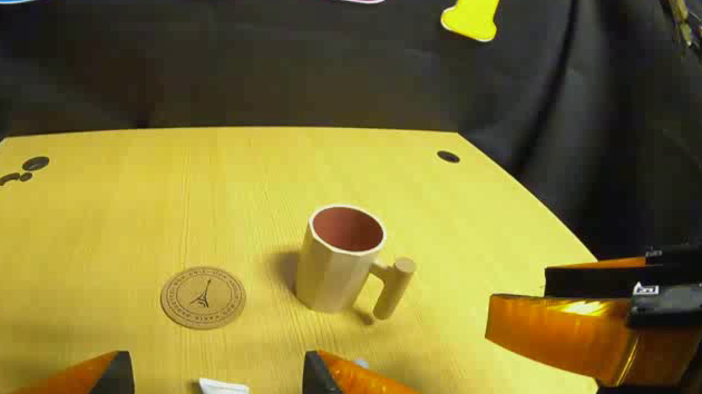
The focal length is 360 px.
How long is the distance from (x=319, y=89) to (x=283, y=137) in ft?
0.435

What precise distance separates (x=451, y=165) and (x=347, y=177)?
259 mm

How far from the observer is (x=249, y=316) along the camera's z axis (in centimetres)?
32.5

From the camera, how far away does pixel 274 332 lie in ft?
1.042

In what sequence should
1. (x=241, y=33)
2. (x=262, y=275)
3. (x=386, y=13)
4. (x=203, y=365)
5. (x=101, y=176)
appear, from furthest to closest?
(x=386, y=13) > (x=241, y=33) > (x=101, y=176) > (x=262, y=275) > (x=203, y=365)

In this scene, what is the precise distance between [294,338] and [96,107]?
1.953 ft

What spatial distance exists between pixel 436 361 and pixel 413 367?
0.092ft

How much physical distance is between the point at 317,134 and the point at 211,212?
0.348m

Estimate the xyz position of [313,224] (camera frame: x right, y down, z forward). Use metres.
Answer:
(-0.035, 0.029, 0.339)

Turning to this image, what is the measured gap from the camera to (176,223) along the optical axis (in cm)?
41.4

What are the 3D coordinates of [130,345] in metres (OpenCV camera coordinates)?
(-0.189, 0.160, 0.254)

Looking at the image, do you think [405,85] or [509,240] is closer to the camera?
[509,240]

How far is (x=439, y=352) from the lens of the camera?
341 mm

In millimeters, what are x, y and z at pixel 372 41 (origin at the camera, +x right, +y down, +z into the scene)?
(64, -339, 645)

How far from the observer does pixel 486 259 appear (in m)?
0.492

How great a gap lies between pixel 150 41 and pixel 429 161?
1.928 feet

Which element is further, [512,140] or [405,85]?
[512,140]

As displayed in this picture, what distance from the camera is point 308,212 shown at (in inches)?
19.69

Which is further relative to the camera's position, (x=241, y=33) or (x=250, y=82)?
(x=250, y=82)

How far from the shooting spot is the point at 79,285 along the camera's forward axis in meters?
0.286

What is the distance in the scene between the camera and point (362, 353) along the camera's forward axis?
320 mm

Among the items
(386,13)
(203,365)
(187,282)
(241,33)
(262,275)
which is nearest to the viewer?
(203,365)

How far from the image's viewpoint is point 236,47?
0.556 metres
